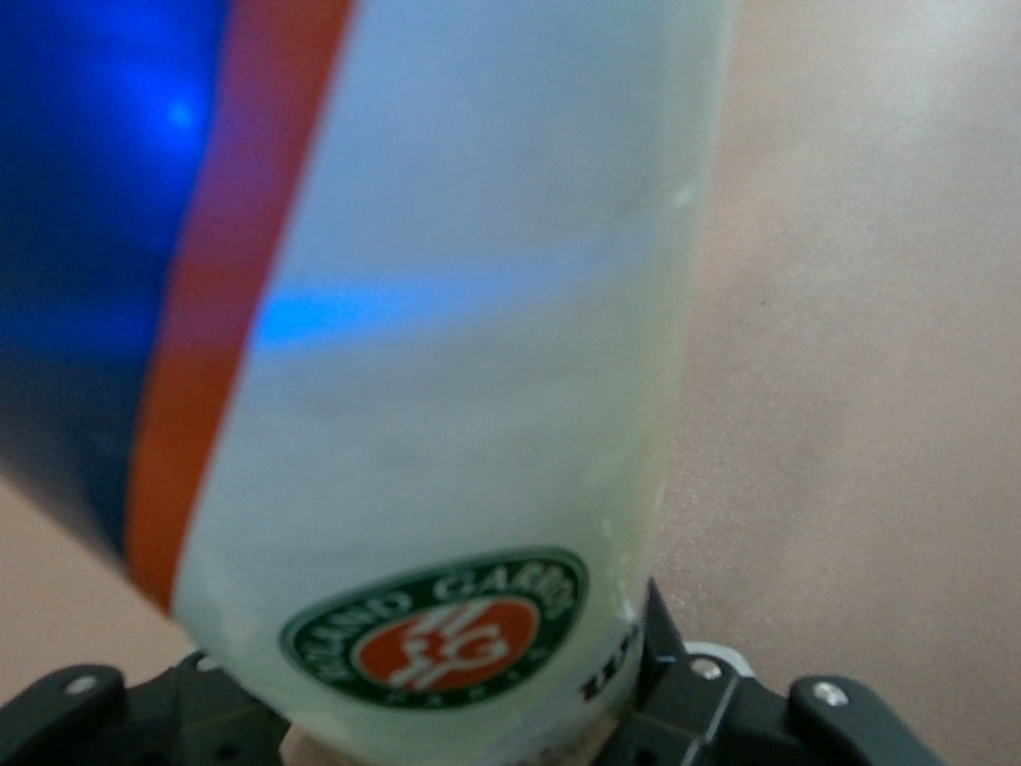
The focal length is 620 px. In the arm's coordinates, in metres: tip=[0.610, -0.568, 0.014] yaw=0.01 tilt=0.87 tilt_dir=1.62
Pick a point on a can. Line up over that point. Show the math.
Can: at (461, 367)
Where the gripper would land: (481, 644)
Offset right in the picture ≈ 0.012 m (measured parallel to the ground, though from here the point appears left of the landing spot)
Offset up in the picture ≈ -0.029 m (measured parallel to the ground, though from here the point appears above the landing spot)
Picture right, in the arm's axes = (cos(yaw), sin(yaw)) = (cos(0.01), sin(0.01)) = (1.000, 0.010)
Picture up, in the arm's axes = (-sin(yaw), cos(yaw)) = (-0.010, 1.000)
Move = offset right × picture right + offset up × picture up = 0.012 × (1.000, 0.010) + (-0.029) × (-0.010, 1.000) = (0.012, -0.029) m
Goal = tip + move = (0.610, -0.568) + (0.012, -0.029) = (0.622, -0.597) m
Length of the move = √(0.012² + (-0.029)²) = 0.031 m
Lined up before the move (within 0.02 m)? 0.031 ≥ 0.02, so no
